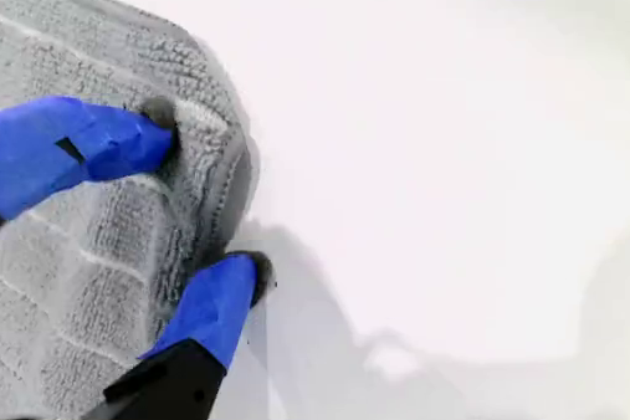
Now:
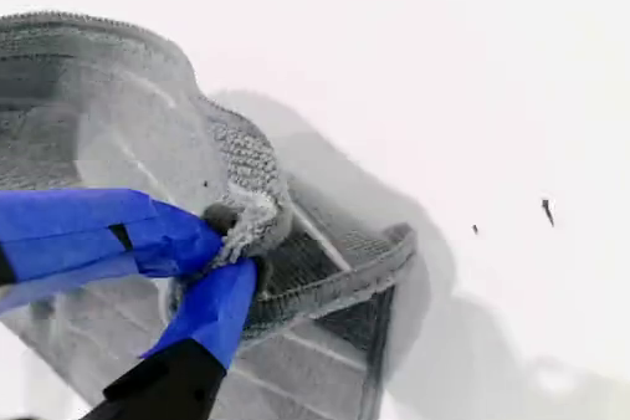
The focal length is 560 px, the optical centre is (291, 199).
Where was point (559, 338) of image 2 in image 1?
out of view
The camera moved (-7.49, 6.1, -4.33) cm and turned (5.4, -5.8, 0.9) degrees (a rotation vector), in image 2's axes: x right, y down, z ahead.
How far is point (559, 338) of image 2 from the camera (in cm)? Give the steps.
Match in image 1: out of view, so can't triangulate
Depth ≈ 17.6 cm
